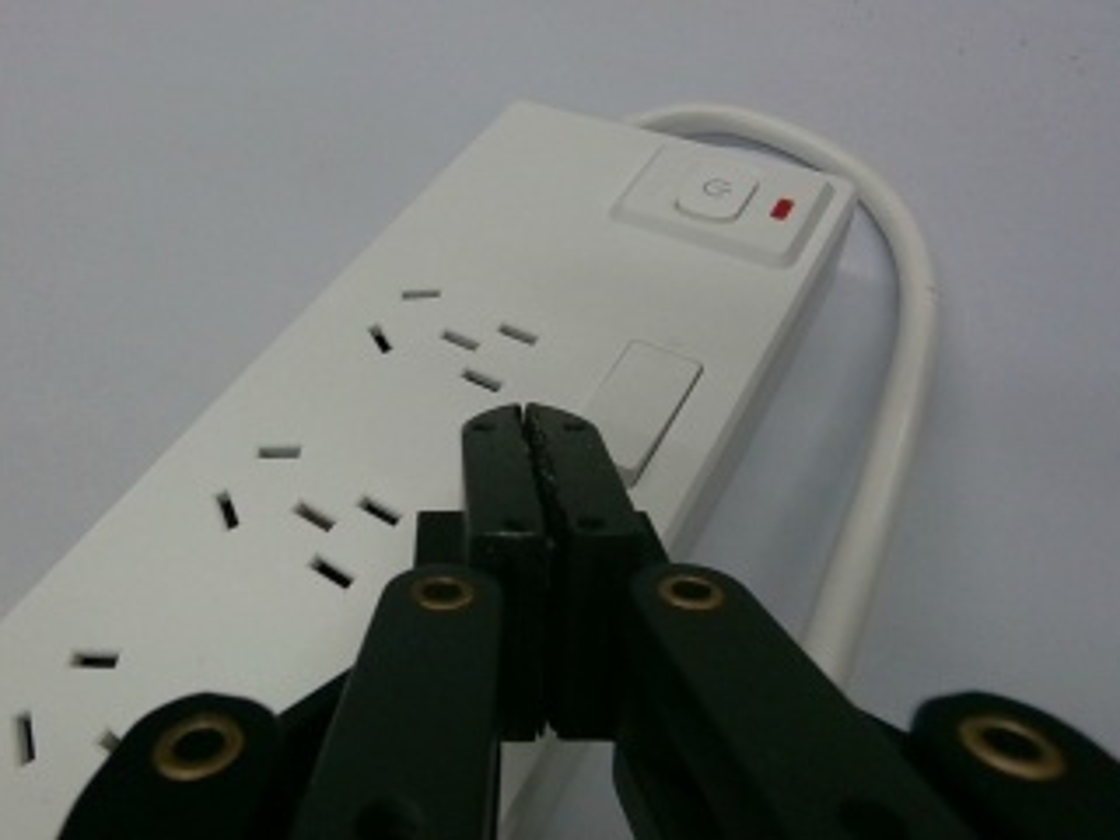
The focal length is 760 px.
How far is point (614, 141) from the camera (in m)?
0.18
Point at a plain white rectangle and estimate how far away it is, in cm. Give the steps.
Position in the image: (649, 404)
Opposite edges: (600, 385), (666, 425)
Size in the image = sqrt((666 - 600)^2 + (425 - 385)^2) = 77 px
Physical size: about 1.3 cm
Depth = focal length * physical size / size in the image = 760 * 1.3 / 77 = 12.8 cm
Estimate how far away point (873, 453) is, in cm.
13.0
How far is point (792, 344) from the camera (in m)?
0.15
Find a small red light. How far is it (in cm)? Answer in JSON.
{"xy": [785, 211], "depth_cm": 15.2}
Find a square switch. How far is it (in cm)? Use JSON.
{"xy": [715, 197], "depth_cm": 15.6}
